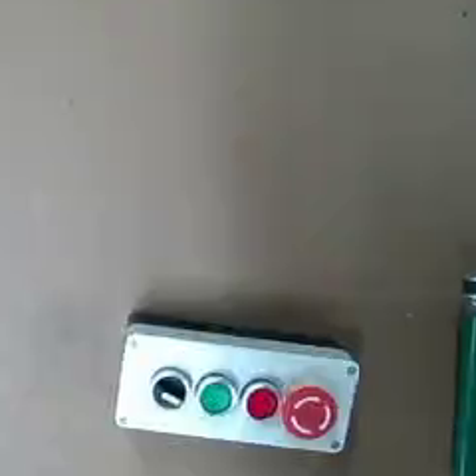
The longest visible dimension of the control box at [205, 383] is 169 millimetres.
Along the camera's viewing axis, the control box at [205, 383] is 550 millimetres out.
